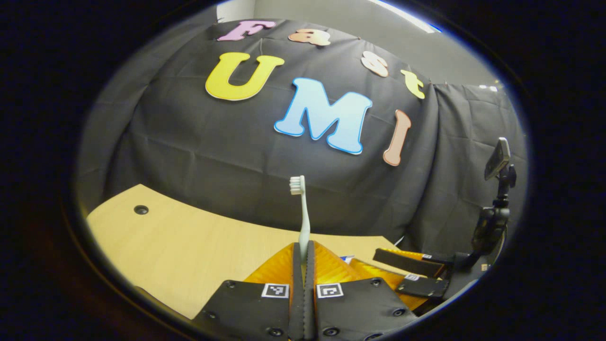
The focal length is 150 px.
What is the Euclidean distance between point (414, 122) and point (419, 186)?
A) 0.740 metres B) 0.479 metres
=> B
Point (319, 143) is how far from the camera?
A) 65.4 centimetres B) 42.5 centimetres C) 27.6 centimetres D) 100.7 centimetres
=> A
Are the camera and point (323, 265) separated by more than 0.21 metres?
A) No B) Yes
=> A
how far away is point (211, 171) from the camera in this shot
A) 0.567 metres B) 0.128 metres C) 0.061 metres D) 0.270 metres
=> A
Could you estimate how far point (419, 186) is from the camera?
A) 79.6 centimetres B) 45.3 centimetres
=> A
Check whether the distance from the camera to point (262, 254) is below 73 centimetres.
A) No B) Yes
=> B
